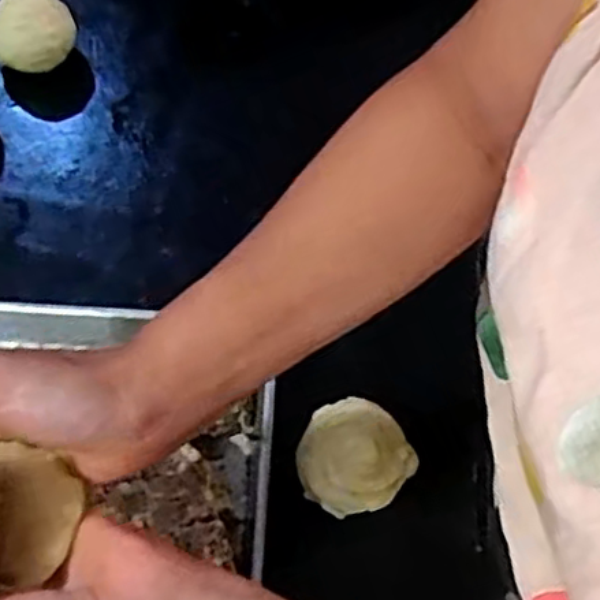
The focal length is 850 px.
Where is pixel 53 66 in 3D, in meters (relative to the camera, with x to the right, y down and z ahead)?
(-0.226, -0.214, 0.767)

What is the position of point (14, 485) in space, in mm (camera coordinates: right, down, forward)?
(-122, 79, 363)

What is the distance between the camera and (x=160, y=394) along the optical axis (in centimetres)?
34.9

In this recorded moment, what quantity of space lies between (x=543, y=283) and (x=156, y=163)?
501 millimetres

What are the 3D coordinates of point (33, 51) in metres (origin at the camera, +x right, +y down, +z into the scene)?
(-0.234, -0.219, 0.734)

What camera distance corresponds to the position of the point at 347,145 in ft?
1.274

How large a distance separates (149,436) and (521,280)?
0.163 metres

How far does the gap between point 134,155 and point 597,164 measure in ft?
1.753

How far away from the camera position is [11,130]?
74.8 cm

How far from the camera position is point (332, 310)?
380 millimetres

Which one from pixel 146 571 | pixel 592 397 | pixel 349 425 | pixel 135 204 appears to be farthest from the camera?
pixel 135 204

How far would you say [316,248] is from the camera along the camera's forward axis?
37.6 cm

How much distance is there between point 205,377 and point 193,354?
0.012 m

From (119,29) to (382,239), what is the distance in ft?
1.737

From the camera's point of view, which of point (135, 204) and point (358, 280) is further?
point (135, 204)

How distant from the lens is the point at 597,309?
282 mm

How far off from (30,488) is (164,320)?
93 mm

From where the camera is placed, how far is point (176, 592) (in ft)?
1.021

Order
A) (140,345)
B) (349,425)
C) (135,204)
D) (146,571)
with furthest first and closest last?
(135,204), (349,425), (140,345), (146,571)

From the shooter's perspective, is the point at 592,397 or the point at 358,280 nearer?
the point at 592,397

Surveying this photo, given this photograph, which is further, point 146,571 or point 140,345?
point 140,345

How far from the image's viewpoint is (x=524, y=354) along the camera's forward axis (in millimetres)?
312

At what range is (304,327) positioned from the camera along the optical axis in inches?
14.77
